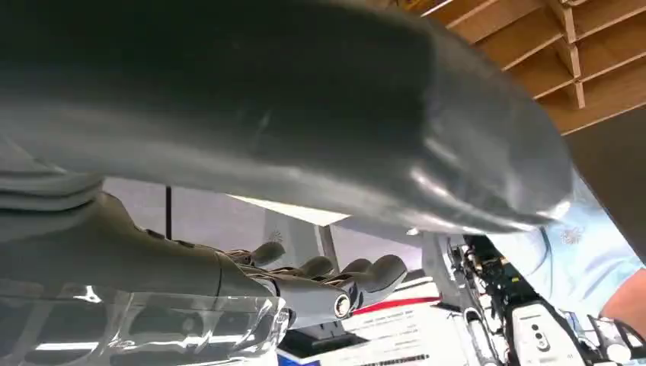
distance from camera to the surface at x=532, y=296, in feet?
~5.9 feet
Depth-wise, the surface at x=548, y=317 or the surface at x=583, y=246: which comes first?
The surface at x=583, y=246
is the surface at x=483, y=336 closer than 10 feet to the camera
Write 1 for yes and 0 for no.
1
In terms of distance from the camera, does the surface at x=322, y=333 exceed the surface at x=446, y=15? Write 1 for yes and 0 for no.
1
